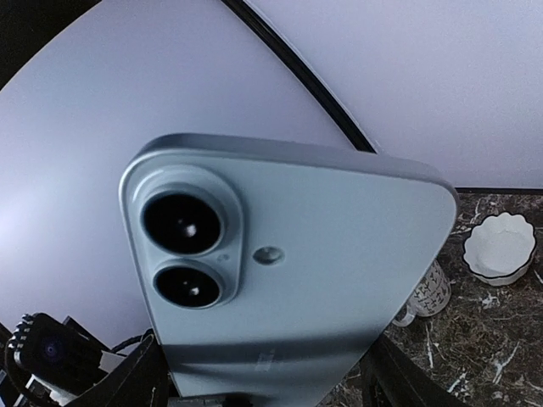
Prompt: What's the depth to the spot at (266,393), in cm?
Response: The spot at (266,393) sits about 10.4 cm away.

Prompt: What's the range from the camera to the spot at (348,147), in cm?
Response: About 78.5 cm.

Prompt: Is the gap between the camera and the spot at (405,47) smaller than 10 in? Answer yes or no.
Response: no

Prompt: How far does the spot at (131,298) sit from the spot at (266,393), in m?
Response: I'd say 0.586 m.

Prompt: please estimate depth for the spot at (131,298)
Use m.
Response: Depth: 0.588 m.

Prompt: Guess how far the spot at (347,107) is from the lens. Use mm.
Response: 724 mm from the camera.

